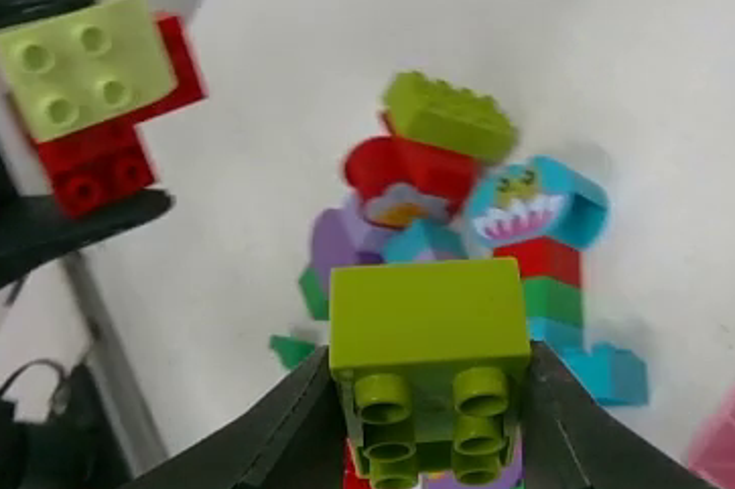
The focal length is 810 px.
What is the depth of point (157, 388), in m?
0.637
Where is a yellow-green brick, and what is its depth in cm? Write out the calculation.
Location: (427, 333)
Opposite edges: (335, 381), (525, 369)
Apparent size = √((525 - 335)² + (381 - 369)²) = 190 px
True size ≈ 3.1 cm
Distance = focal length × true size / apparent size = 810 × 3.1 / 190 = 13.2 cm
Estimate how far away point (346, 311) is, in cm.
13.0
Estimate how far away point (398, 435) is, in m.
0.137
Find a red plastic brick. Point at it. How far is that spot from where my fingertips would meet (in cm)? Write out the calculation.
Where the fingertips would meet: pixel (436, 361), depth ≈ 14.9 cm
Red plastic brick: pixel (545, 260), depth ≈ 36.8 cm
Forward = object depth - fingertip depth = 36.8 - 14.9 = 21.9 cm
Right of the fingertips ≈ 4.2 cm
Down from the fingertips ≈ -1.8 cm
Straight-line distance = √(forward² + right² + down²) = √(21.9² + 4.2² + (-1.8)²) = 22.4 cm
